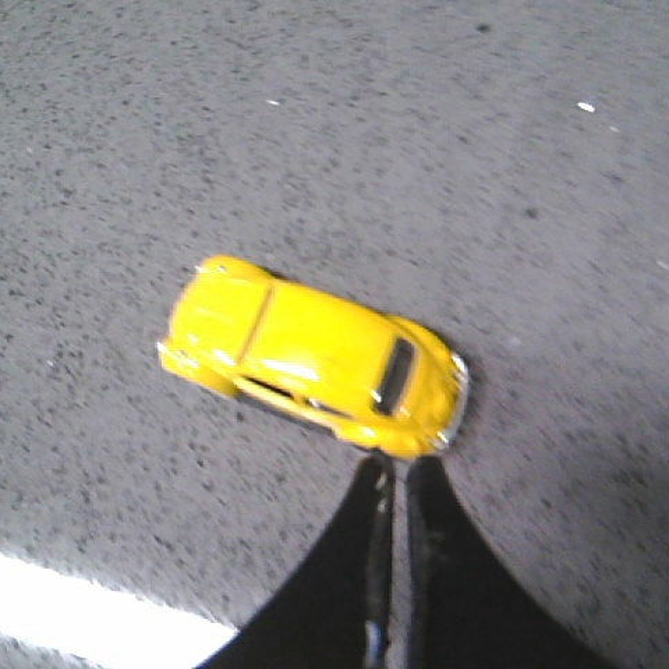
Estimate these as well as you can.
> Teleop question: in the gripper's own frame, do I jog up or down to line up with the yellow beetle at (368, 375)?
Down.
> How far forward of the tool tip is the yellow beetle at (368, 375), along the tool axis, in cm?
10.3 cm.
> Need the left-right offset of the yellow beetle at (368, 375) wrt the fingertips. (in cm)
Left 0.7 cm.
